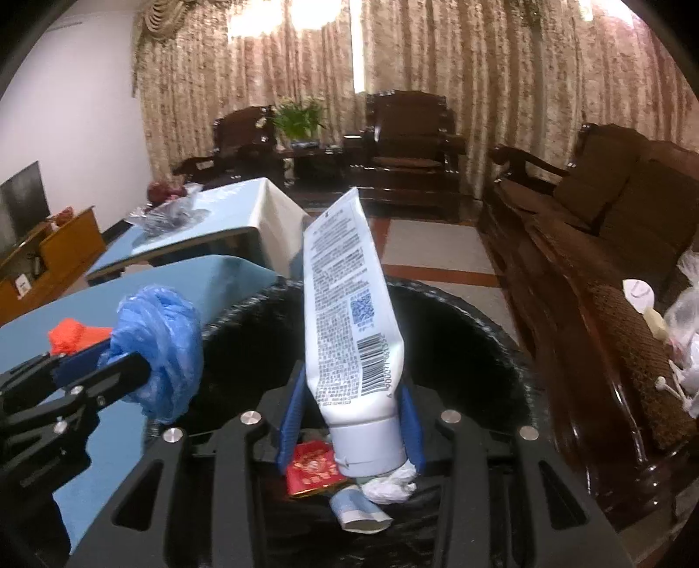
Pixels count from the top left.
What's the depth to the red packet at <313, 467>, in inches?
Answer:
~12.2 inches.
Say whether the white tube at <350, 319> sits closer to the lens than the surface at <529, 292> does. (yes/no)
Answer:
Yes.
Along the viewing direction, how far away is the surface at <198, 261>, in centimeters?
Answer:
~44.0 centimeters.
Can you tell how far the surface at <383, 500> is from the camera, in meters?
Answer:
~0.290 meters.
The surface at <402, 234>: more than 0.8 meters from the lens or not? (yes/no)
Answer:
Yes.
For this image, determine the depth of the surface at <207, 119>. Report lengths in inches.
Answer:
~90.6 inches.
